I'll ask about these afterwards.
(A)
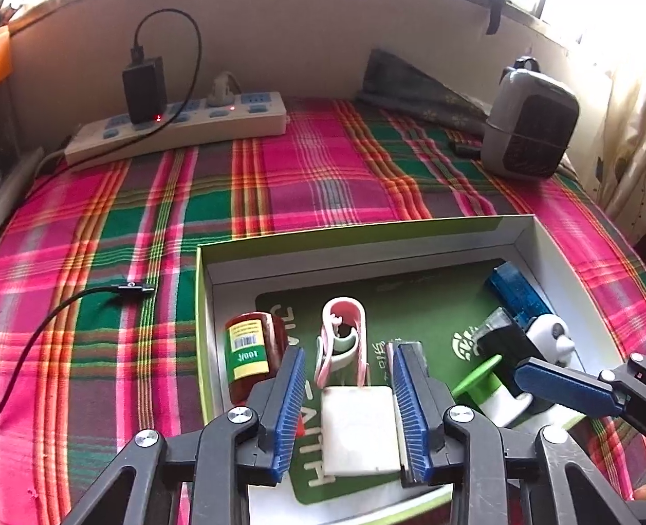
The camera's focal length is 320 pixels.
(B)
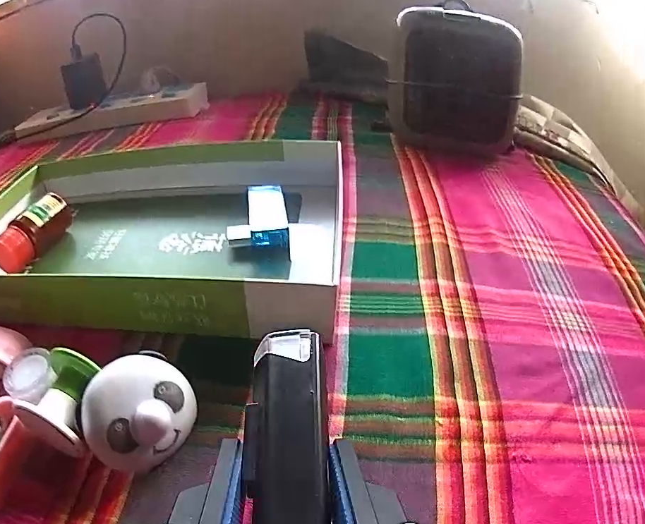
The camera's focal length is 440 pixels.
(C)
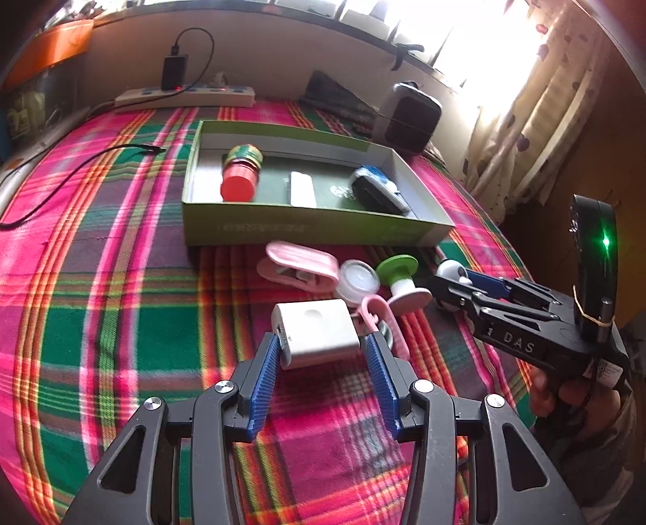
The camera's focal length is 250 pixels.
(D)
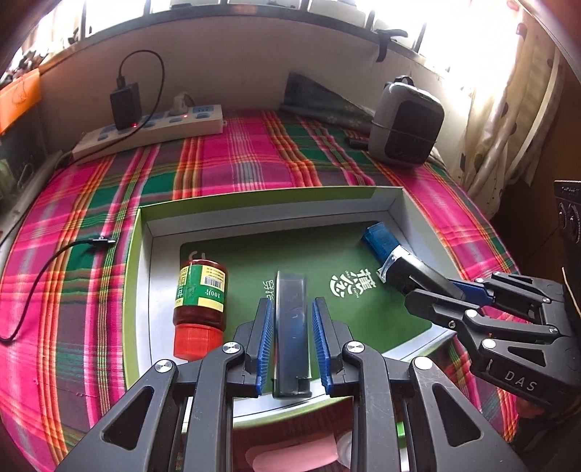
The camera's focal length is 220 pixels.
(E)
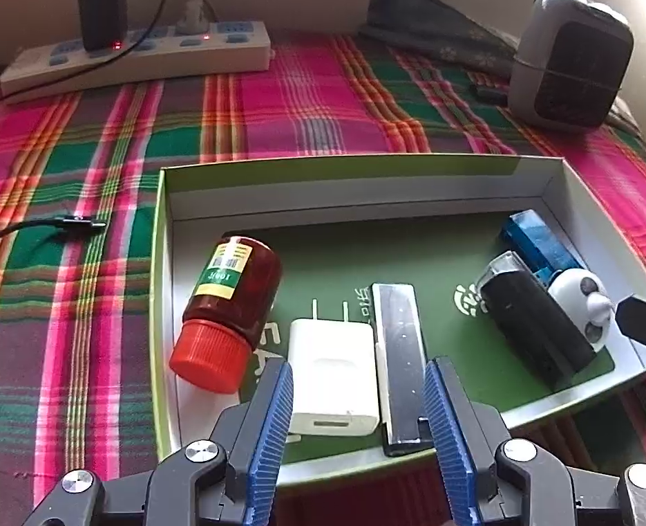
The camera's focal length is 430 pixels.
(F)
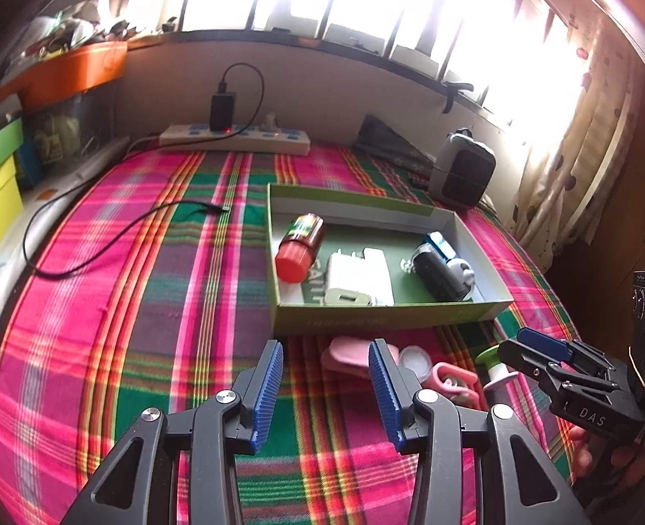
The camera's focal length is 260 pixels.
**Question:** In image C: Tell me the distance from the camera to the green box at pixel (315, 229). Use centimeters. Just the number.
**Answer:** 17.1

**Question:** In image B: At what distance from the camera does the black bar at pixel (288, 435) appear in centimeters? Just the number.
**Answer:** 10.3

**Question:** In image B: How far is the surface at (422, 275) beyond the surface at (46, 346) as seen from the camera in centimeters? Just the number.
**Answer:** 4.7

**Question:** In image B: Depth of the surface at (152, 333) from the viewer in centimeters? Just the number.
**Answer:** 19.2

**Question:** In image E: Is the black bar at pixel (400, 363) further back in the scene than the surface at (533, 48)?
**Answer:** nope

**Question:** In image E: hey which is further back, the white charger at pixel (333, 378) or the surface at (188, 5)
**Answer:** surface at (188, 5)

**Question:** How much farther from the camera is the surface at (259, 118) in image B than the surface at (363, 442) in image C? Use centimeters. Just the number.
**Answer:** 33.6

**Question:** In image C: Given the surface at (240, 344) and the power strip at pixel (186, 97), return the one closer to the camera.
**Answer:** surface at (240, 344)

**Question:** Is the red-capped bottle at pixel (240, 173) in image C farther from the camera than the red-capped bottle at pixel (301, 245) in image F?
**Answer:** nope

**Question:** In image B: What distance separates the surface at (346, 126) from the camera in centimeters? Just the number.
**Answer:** 42.8

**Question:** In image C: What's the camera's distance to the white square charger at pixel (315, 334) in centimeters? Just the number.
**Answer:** 11.6

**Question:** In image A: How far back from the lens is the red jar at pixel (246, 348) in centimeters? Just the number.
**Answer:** 12.8

